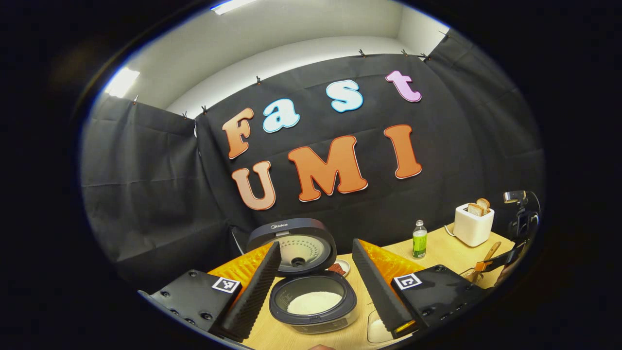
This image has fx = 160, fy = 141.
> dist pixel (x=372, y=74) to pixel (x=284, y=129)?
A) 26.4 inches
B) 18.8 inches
A)
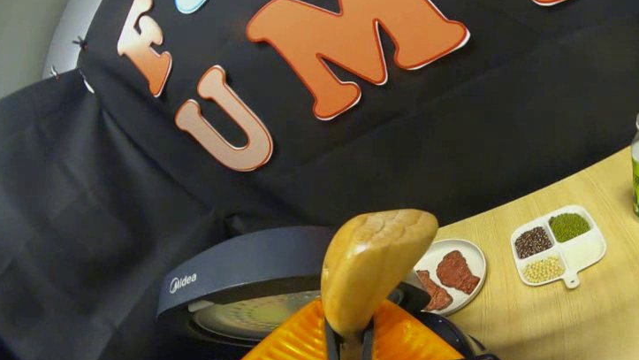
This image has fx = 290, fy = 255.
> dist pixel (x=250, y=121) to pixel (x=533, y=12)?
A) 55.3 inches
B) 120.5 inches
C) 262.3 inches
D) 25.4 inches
D)
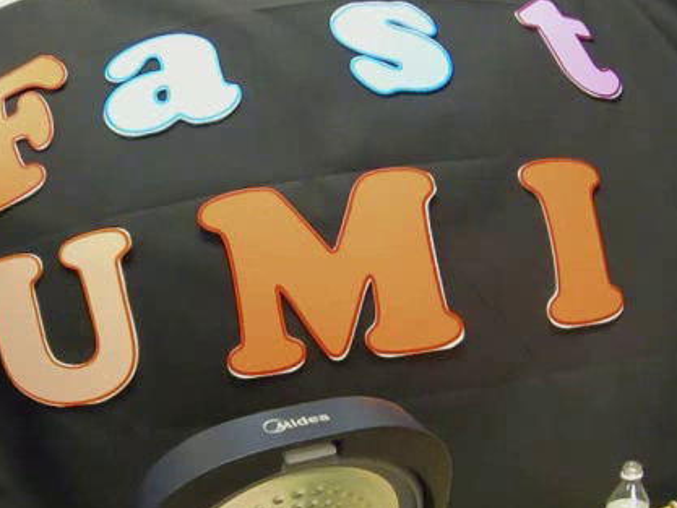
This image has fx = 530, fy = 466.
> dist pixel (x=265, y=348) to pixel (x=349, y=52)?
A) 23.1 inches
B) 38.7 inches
A)
